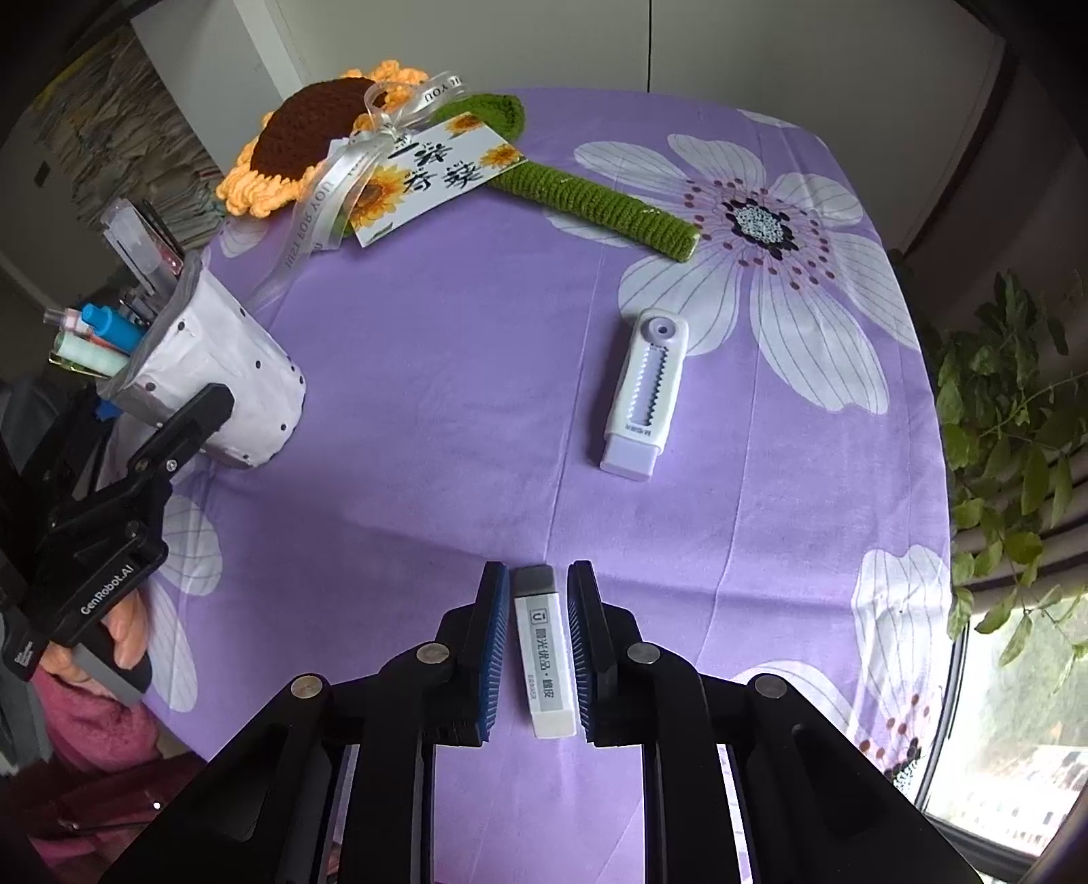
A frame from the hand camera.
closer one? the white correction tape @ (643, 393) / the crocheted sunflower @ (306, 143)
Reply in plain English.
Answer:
Of the white correction tape @ (643, 393) and the crocheted sunflower @ (306, 143), the one in front from the camera's view is the white correction tape.
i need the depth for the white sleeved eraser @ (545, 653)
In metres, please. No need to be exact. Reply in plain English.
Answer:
The z-distance from the camera to the white sleeved eraser @ (545, 653) is 0.14 metres.
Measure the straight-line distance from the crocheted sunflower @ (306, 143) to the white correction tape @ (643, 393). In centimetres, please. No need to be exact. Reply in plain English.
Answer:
The 3D distance between the crocheted sunflower @ (306, 143) and the white correction tape @ (643, 393) comes to 31 centimetres.
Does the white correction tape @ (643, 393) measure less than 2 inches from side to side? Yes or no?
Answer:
Yes
